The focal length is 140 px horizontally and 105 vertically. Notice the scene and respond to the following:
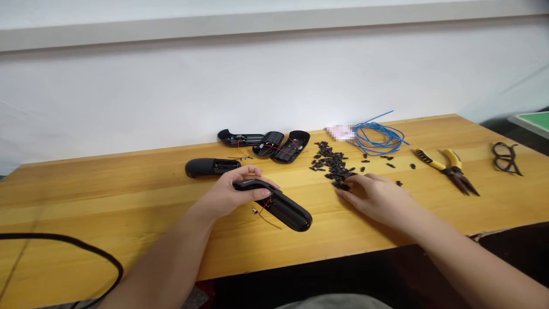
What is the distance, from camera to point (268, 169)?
37.0 cm

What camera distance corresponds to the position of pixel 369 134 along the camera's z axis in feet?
1.48

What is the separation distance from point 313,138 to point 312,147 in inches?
1.96

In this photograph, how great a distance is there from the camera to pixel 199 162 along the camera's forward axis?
13.19 inches

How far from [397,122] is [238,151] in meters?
0.56

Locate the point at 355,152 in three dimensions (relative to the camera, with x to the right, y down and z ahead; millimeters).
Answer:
(227, -8, 397)

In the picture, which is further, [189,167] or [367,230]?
[189,167]

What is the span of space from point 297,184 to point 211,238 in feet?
0.72

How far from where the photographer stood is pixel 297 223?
0.646 feet

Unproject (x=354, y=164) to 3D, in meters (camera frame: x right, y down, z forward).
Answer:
(0.208, 0.035, 0.368)

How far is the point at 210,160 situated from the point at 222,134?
0.12 m

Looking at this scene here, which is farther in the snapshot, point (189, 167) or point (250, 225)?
point (189, 167)

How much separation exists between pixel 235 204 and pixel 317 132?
1.273 ft

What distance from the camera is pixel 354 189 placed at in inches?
12.57

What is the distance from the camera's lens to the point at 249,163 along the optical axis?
38.4cm

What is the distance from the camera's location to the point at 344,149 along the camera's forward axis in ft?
1.33

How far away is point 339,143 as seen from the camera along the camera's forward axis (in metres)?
0.42

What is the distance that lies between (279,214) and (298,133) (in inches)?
10.80

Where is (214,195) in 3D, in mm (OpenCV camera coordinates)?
(-92, 83, 211)

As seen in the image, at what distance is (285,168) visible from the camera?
0.37 m
